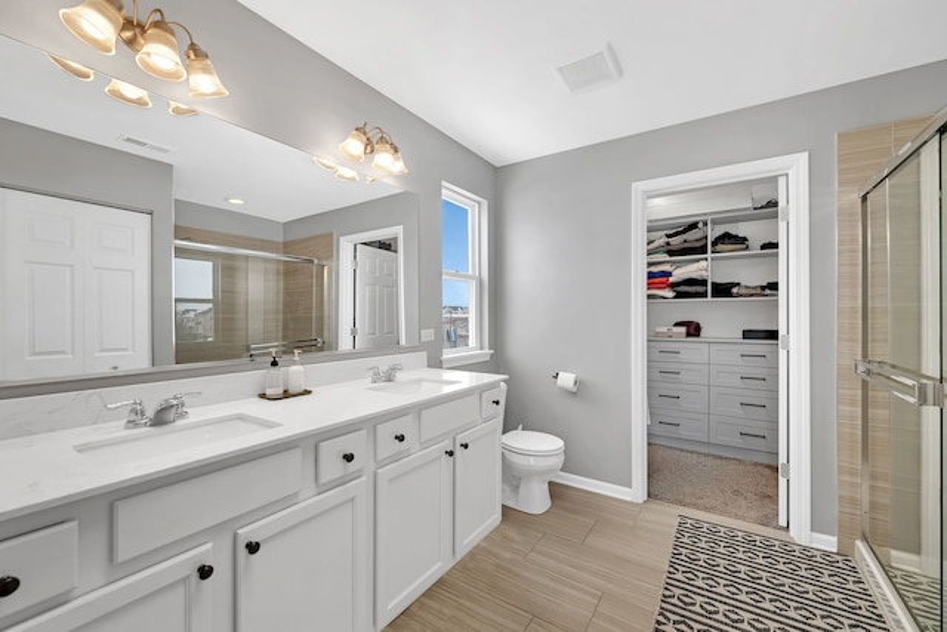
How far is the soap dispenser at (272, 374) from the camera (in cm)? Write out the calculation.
Opposite edges: (275, 350), (270, 399)
True span ≈ 20.3 cm
Span in the image = √((275 − 270)² + (399 − 350)²) = 49 px
Focal length ≈ 390 px
Distance from the camera = focal length × true span ÷ span in the image = 390 × 20.3 ÷ 49 = 161.6 cm
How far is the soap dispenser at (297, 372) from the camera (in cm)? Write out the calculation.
Opposite edges: (295, 349), (295, 395)
True span ≈ 19.6 cm
Span in the image = 395 − 349 = 46 px
Distance from the camera = focal length × true span ÷ span in the image = 390 × 19.6 ÷ 46 = 166.2 cm
